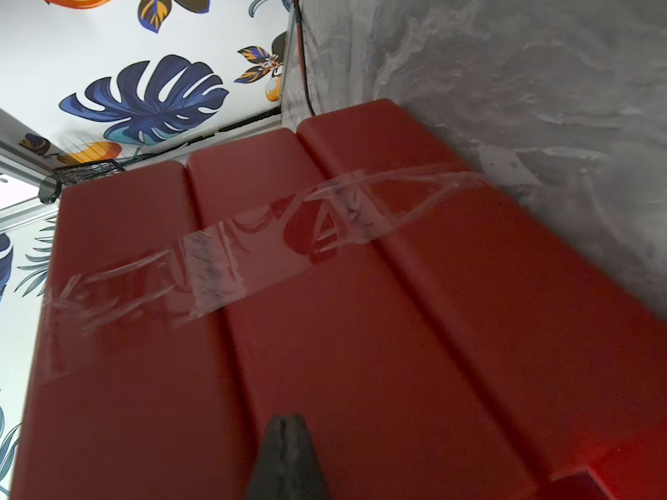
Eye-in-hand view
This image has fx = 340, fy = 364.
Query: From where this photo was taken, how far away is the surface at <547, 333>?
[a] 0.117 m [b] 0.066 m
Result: [a]
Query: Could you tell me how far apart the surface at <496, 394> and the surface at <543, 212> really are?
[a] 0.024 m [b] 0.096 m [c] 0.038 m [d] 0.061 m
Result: [b]
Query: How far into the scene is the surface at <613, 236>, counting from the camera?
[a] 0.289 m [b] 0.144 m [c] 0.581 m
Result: [b]
